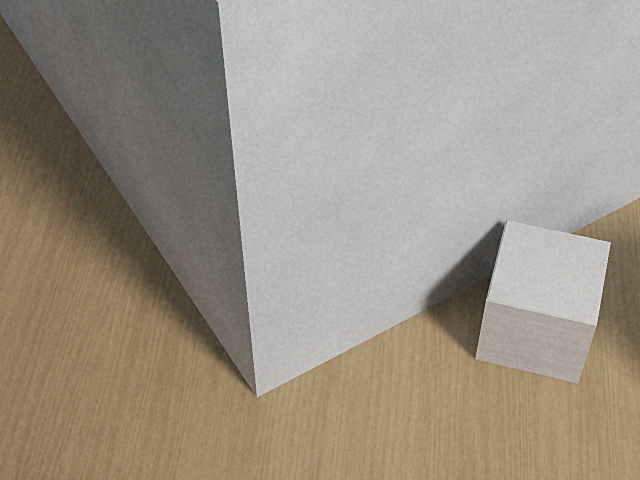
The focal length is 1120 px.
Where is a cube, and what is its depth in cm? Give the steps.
Location: (543, 301)
Edges: (527, 371), (560, 232)
Span in pixels = √((560 - 527)² + (371 - 232)²) = 143 px
Real span ≈ 6.4 cm
Distance = focal length × real span / span in pixels = 1120 × 6.4 / 143 = 50.1 cm
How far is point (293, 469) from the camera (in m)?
0.473
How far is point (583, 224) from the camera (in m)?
0.555
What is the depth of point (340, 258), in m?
0.455
